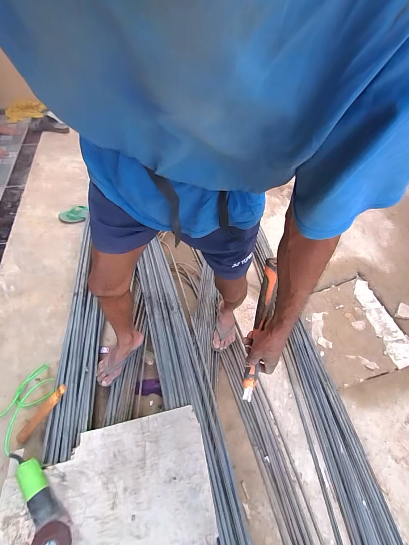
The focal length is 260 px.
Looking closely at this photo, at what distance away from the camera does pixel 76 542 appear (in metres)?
0.720

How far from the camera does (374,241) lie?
5.270 ft

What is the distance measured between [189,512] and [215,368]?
1.573 ft

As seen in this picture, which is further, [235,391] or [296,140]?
[235,391]

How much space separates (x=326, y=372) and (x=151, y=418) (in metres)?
0.781

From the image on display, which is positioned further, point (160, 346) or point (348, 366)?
point (348, 366)

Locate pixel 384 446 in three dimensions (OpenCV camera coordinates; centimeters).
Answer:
(70.7, 68.5, 97.9)

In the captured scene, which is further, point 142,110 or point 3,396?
point 3,396

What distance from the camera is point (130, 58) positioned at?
0.193 metres

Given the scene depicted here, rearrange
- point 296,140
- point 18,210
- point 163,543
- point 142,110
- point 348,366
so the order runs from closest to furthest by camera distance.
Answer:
point 296,140
point 142,110
point 163,543
point 348,366
point 18,210

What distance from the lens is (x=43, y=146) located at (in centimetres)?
208.5

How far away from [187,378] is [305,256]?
781 mm

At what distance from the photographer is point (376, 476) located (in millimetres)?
930

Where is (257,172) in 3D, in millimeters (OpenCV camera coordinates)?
(70, -132, 343)

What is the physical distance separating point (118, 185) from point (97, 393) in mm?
908

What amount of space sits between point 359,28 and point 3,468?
134.1 cm

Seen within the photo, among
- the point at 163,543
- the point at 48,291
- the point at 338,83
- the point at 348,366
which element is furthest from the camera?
the point at 48,291

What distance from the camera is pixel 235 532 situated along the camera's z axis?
77.5cm

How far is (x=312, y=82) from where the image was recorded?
18.0cm

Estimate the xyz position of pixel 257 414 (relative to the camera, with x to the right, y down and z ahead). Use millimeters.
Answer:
(218, 582, 1031)

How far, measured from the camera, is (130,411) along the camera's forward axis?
3.233 ft

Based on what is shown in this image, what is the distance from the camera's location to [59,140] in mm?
2148

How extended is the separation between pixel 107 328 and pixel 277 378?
815 mm
